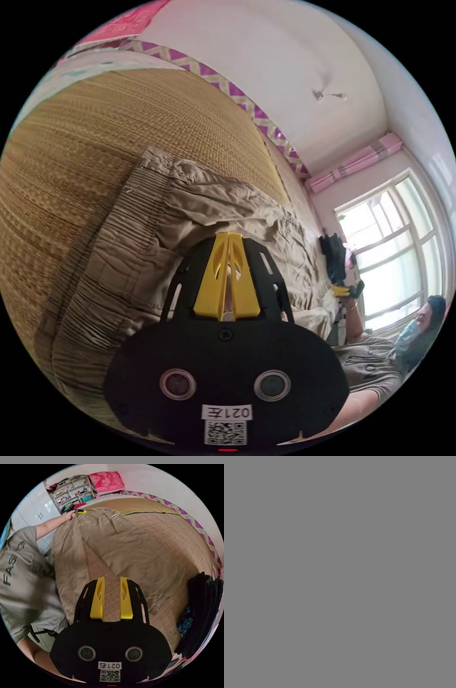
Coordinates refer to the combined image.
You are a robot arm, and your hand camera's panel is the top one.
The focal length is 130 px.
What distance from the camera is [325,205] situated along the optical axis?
3188mm

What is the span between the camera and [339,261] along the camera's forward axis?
1.455 meters

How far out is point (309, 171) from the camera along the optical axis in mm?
3500

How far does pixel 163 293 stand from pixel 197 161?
1.336 feet

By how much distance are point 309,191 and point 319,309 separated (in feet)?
13.085

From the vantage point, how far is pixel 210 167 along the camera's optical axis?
45.2 centimetres

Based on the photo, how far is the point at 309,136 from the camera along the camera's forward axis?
245.0 cm

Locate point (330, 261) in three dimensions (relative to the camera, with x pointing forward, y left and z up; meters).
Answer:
(1.497, -1.377, -0.404)

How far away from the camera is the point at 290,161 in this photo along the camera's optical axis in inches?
125.28

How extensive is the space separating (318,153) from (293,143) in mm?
884

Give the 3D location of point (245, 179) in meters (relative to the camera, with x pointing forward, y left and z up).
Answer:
(0.616, -0.078, 0.254)

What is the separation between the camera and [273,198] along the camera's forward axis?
76.5 centimetres

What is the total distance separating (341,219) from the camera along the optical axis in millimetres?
2936
